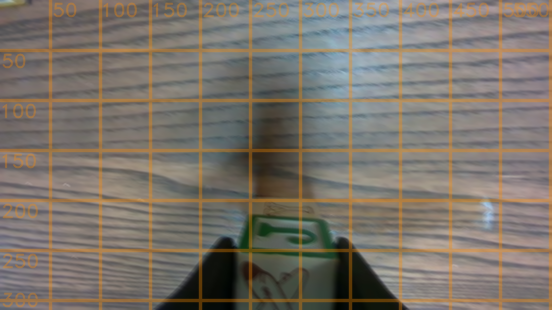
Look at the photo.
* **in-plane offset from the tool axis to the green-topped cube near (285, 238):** Right 0.4 cm, up 0.8 cm.
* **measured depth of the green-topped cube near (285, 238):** 9.0 cm.
